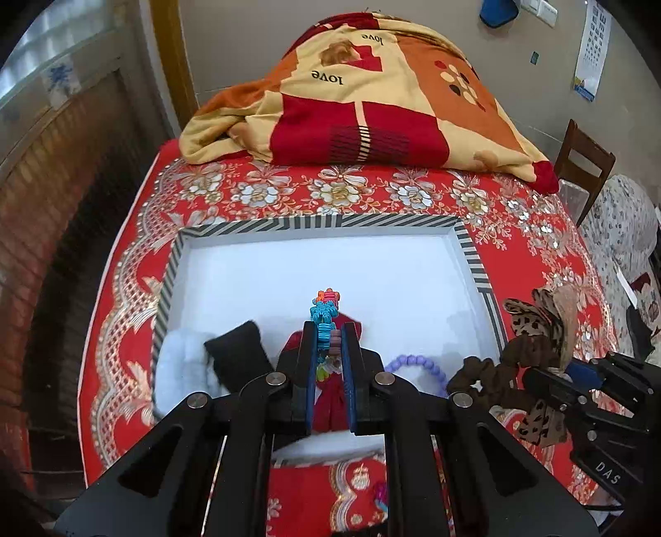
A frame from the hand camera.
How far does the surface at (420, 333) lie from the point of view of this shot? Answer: 9.4 inches
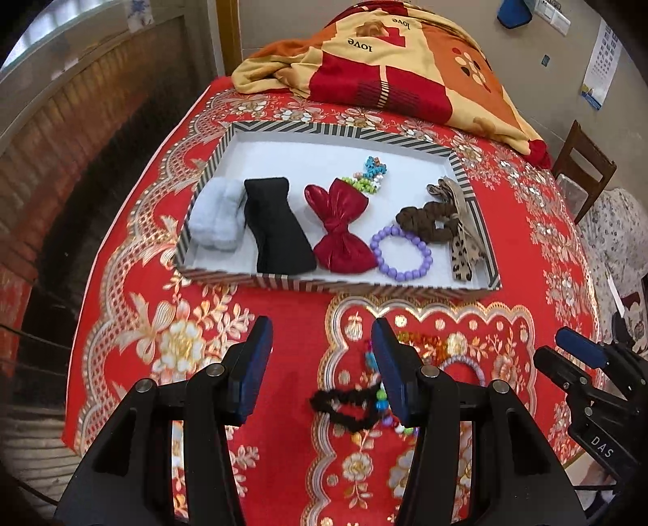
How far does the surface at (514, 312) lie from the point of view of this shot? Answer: 9.7 inches
